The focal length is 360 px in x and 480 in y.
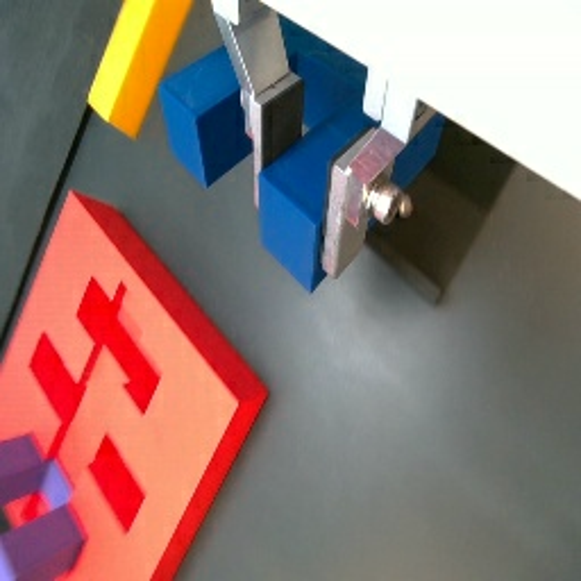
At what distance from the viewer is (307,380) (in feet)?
0.940

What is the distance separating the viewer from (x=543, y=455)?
22.2 centimetres

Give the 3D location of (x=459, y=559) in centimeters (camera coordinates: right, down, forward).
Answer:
(11.9, 13.5, 23.8)

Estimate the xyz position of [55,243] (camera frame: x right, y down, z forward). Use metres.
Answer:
(-0.217, -0.035, 0.335)

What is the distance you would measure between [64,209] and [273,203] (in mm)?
274

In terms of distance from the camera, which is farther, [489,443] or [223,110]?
[489,443]

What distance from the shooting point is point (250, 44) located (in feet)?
0.419

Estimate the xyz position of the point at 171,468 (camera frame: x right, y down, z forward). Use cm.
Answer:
(-8.6, 10.1, 27.0)

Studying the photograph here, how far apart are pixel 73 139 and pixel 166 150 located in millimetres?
135

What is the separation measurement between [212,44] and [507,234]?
286 millimetres

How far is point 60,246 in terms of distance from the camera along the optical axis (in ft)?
1.091

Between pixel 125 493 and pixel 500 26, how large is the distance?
0.354m

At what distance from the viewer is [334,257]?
0.443 ft

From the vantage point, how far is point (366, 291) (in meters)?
0.272

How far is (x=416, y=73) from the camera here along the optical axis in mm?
70

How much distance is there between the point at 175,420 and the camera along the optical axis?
0.271 meters

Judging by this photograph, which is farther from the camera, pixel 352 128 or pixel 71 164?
pixel 71 164

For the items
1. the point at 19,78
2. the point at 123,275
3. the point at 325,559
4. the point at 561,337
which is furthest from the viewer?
the point at 19,78

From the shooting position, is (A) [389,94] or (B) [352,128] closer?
(A) [389,94]

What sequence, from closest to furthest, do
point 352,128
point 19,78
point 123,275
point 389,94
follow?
point 389,94 < point 352,128 < point 123,275 < point 19,78

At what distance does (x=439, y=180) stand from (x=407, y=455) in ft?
0.486

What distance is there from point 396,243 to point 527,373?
0.105 metres

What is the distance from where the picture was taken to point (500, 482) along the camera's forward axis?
0.757ft
